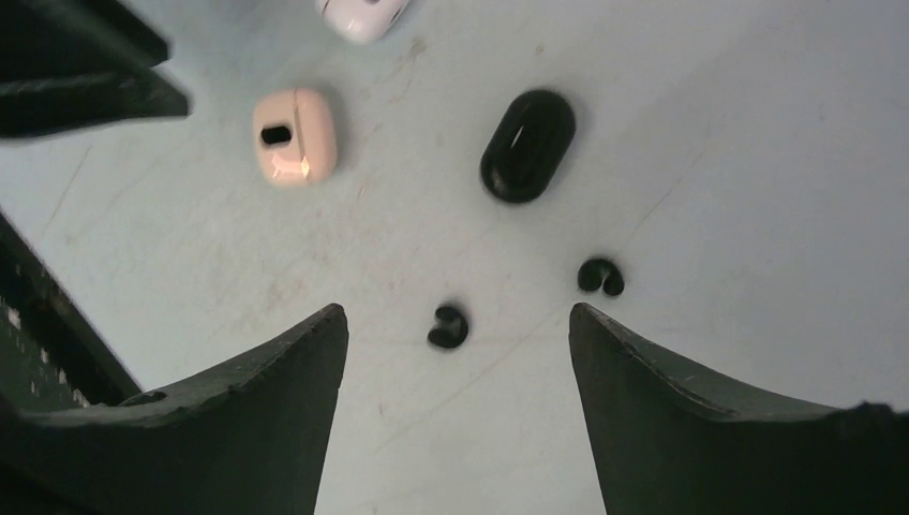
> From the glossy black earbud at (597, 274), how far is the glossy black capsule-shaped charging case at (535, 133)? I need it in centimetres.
approximately 8.5 cm
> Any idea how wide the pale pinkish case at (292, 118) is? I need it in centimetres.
approximately 4.3 cm
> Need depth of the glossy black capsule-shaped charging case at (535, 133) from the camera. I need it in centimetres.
approximately 24.7 cm
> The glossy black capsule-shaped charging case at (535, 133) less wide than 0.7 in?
no
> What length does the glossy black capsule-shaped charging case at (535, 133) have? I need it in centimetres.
approximately 6.3 cm
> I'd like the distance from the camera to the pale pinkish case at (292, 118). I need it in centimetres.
approximately 25.1 cm
